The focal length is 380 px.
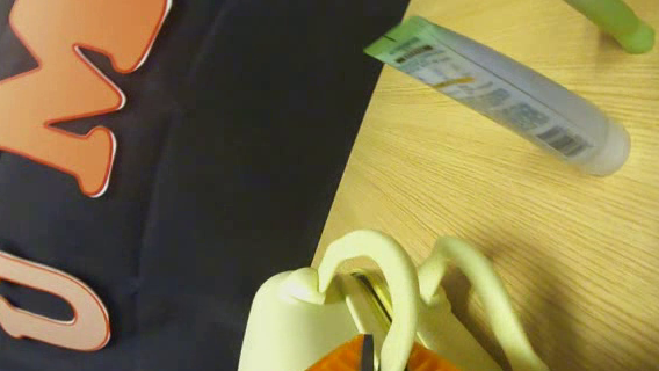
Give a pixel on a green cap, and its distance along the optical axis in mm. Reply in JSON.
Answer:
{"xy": [641, 39], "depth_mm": 144}

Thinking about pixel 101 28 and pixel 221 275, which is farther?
pixel 221 275

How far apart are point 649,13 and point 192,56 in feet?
2.05

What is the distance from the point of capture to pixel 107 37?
1.653 feet

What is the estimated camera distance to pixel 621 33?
14.8 centimetres

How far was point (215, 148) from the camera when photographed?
2.069 ft

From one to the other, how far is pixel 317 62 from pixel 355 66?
0.08m

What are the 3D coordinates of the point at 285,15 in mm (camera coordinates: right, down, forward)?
(-87, -346, 605)

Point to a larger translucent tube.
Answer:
(505,96)

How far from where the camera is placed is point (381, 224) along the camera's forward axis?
18.65 inches

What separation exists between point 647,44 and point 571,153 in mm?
99

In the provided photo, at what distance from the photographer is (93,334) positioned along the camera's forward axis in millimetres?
639

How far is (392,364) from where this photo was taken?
11.3 centimetres

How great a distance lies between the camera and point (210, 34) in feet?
1.87

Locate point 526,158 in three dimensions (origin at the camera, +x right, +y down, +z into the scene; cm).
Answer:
(14.4, -2.3, 24.5)

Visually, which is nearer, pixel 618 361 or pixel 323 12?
pixel 618 361

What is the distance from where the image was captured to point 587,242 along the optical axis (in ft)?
0.57

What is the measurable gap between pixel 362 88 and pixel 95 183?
536 mm

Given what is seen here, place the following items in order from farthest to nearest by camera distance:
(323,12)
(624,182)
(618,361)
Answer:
(323,12)
(624,182)
(618,361)

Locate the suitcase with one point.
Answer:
(295, 336)
